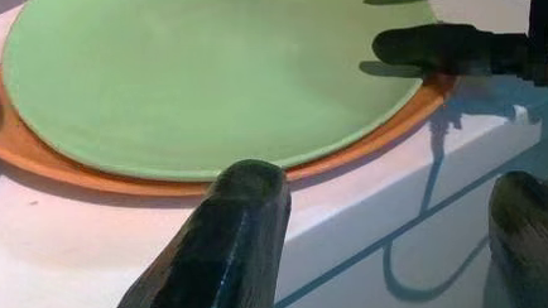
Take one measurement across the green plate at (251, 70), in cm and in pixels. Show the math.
True size ≈ 20.0 cm
Edges: (3, 70), (419, 70)
Apparent size = 419 - 3 = 416 px
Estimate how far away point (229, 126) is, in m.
0.239
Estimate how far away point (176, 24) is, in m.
0.309
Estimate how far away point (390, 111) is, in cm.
23.5
